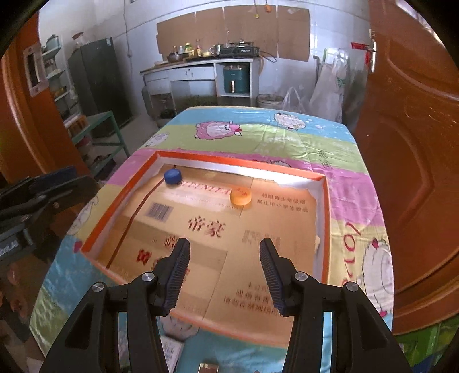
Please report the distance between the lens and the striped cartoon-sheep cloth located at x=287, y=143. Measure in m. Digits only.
0.353
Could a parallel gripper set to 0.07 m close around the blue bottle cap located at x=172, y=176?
Yep
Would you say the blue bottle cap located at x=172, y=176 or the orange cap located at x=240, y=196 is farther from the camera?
blue bottle cap
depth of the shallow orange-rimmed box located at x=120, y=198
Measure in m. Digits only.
0.248
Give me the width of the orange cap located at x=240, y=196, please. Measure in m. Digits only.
0.029
